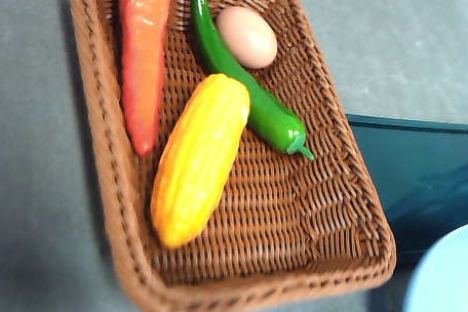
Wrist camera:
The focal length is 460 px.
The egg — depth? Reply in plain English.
The camera sees the egg at a depth of 39.7 cm.
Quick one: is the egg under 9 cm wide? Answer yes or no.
yes
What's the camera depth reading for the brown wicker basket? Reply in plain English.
The brown wicker basket has a depth from the camera of 27.9 cm.
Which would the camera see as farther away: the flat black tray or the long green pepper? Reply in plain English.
Between the flat black tray and the long green pepper, the one lying at greater depth is the flat black tray.
